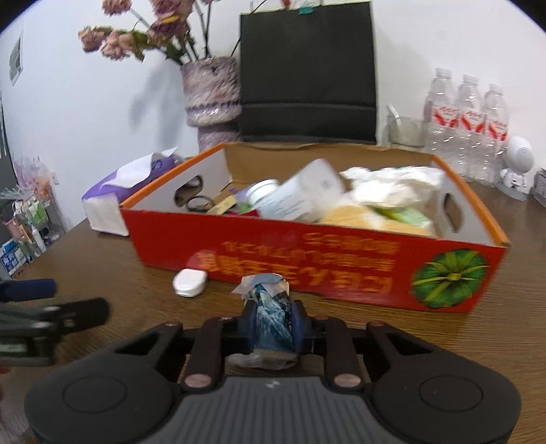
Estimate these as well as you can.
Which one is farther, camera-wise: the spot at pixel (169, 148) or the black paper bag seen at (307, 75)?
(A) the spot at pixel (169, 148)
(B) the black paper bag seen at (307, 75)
(A) the spot at pixel (169, 148)
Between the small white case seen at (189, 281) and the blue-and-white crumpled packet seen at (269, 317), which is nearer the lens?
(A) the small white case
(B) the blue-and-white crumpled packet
(B) the blue-and-white crumpled packet
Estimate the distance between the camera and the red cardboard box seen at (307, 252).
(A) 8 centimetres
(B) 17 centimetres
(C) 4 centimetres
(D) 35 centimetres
(B) 17 centimetres
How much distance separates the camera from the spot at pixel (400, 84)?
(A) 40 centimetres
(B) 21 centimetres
(A) 40 centimetres
